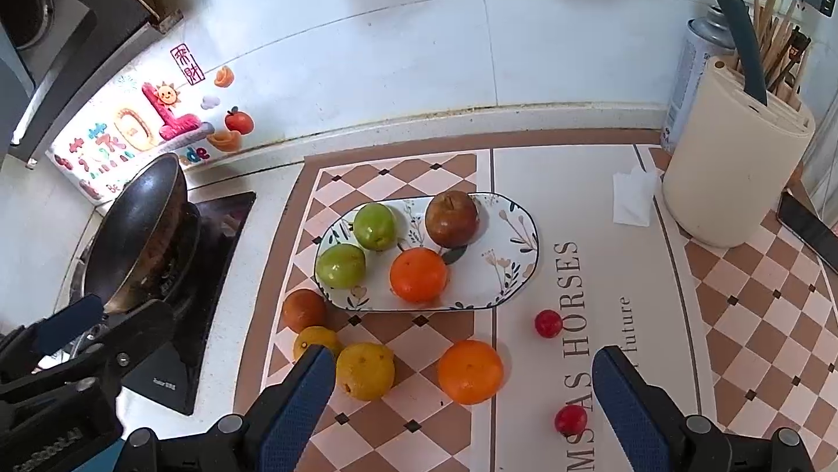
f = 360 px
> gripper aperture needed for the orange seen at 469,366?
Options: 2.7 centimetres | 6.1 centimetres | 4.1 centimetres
6.1 centimetres
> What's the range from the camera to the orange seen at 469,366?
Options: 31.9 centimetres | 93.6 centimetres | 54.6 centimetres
31.9 centimetres
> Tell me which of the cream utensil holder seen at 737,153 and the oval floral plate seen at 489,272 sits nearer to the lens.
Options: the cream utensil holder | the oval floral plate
the cream utensil holder
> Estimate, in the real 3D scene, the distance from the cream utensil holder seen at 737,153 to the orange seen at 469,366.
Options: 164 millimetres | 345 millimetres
345 millimetres
